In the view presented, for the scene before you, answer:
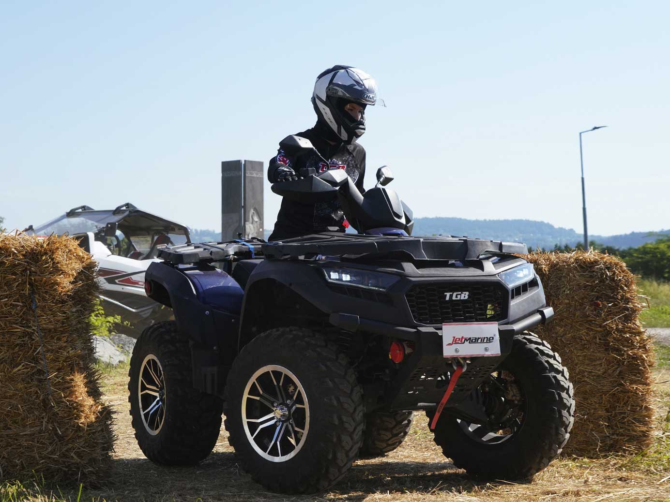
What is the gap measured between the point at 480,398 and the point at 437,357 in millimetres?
1117

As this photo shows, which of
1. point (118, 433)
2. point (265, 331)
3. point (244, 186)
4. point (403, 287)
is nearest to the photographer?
point (403, 287)

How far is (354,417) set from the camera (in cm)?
435

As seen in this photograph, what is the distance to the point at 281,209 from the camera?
569cm

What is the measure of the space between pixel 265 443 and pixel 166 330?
136 centimetres

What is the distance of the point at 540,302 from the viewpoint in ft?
16.4

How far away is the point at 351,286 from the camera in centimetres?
445

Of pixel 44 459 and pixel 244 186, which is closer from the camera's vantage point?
pixel 44 459

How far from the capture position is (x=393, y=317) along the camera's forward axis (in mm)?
4337

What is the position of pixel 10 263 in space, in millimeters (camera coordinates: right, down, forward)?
(-1845, 73, 5151)

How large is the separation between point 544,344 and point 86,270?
9.06 ft

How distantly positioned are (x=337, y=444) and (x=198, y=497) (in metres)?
0.92

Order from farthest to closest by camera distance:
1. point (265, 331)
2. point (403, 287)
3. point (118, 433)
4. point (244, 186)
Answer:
point (244, 186)
point (118, 433)
point (265, 331)
point (403, 287)

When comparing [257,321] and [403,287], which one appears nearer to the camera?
[403,287]

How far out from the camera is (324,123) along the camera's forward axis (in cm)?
579

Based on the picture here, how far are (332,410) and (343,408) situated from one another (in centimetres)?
5

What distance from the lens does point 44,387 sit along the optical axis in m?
5.14

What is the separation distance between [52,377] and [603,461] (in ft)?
11.5

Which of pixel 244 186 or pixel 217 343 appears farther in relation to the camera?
pixel 244 186

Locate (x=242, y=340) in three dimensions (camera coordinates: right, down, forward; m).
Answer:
(-0.53, 0.52, 5.20)

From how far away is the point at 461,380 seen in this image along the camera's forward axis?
4.69 meters

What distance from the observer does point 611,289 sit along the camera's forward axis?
6275 millimetres

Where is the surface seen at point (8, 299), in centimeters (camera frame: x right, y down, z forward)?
(-185, 27, 512)
